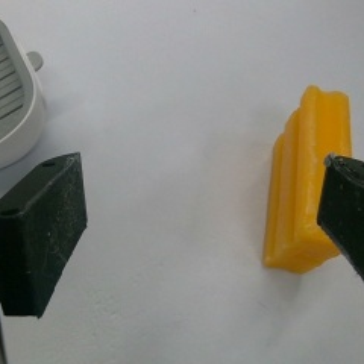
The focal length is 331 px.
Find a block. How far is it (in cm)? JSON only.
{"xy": [303, 182], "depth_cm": 18.2}
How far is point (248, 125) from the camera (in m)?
0.285
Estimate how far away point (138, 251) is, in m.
0.222
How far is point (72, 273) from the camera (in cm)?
21.0
